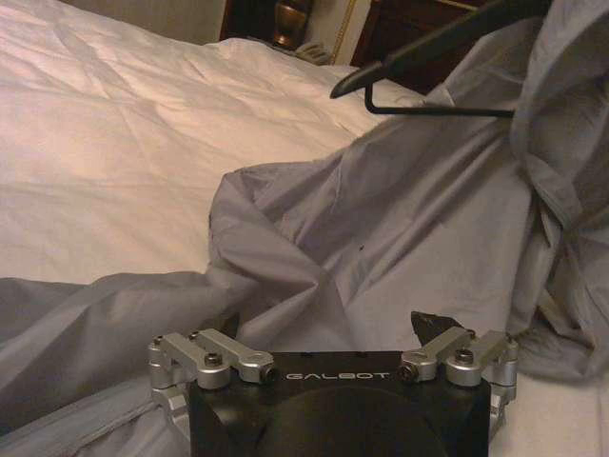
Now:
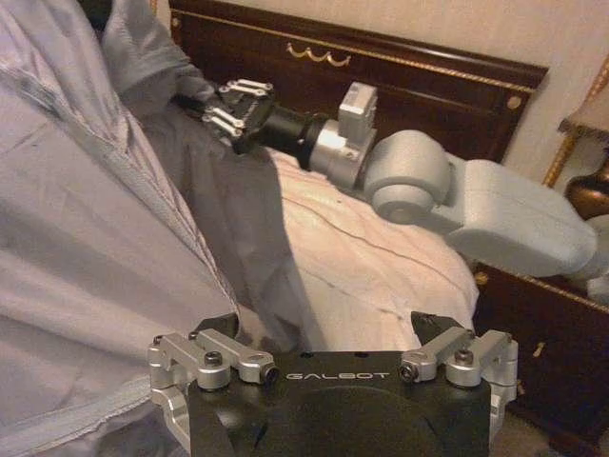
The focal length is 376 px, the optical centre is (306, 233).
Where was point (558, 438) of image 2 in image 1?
out of view
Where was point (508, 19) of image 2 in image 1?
out of view
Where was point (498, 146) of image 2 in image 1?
out of view
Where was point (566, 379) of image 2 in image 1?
out of view
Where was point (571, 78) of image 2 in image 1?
out of view
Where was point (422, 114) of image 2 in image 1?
out of view
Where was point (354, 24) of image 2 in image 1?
out of view
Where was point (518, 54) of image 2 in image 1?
out of view
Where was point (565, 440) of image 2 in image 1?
out of view
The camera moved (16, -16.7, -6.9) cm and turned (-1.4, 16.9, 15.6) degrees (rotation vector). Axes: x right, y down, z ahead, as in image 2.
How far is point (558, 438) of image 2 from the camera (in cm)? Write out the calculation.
Match in image 1: out of view, so can't triangulate
Depth by eye ≈ 121.9 cm
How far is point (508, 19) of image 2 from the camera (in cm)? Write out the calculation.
Match in image 1: out of view, so can't triangulate
Depth by eye ≈ 130.3 cm
